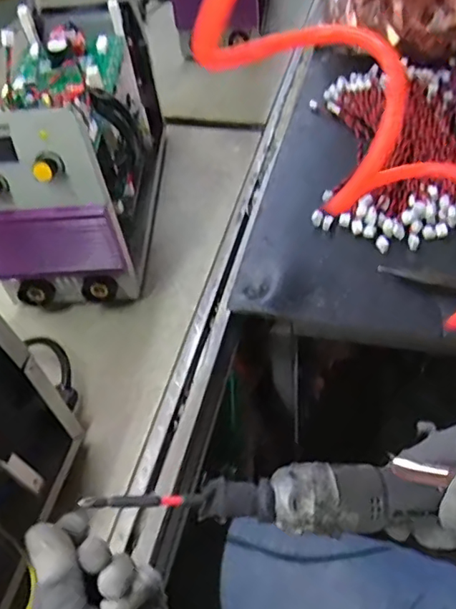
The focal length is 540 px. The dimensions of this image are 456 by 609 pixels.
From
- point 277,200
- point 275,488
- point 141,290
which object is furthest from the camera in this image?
point 277,200

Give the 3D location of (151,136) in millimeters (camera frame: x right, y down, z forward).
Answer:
(-113, -248, 797)

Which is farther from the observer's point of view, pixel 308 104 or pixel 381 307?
pixel 308 104

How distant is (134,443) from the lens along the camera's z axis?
54.6cm

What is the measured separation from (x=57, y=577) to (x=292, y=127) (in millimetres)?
694

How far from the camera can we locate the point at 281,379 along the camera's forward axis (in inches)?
28.05

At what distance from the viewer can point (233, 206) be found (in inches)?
29.19

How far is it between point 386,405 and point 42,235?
0.844 m

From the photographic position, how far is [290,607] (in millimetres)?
531

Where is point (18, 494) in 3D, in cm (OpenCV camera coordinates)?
(-17.6, 16.0, 47.5)

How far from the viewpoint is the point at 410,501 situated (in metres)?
0.350

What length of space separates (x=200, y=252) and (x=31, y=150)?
0.255 m

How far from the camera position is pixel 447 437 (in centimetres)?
38.4

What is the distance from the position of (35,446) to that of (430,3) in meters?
0.839

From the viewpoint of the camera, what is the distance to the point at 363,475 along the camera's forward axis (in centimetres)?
35.4

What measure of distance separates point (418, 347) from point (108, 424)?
345 millimetres

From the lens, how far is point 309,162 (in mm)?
799

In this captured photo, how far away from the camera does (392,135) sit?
241 mm

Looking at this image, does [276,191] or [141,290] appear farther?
[276,191]

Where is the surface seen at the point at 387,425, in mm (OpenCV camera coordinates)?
(344, 259, 1168)

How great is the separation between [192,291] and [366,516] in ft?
1.209

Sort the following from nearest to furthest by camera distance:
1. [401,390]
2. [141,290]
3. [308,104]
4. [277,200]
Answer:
[141,290] → [277,200] → [308,104] → [401,390]

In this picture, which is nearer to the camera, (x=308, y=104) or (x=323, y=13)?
(x=308, y=104)
